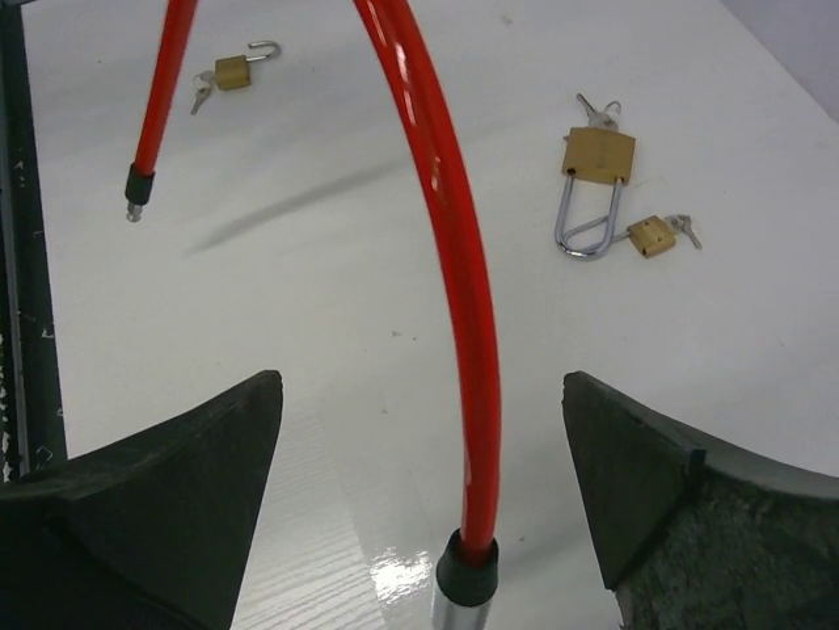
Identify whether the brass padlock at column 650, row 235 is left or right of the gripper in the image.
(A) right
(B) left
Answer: A
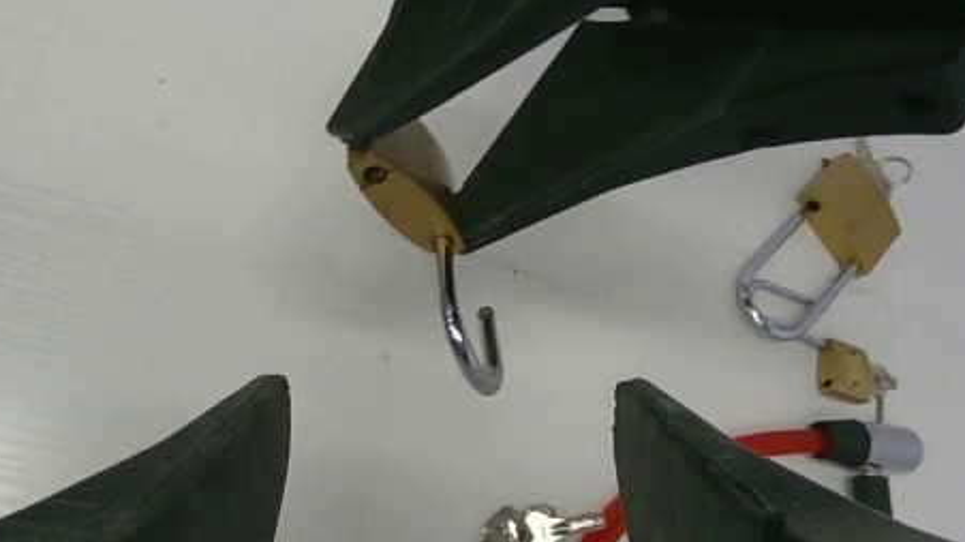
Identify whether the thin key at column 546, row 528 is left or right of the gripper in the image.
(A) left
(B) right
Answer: B
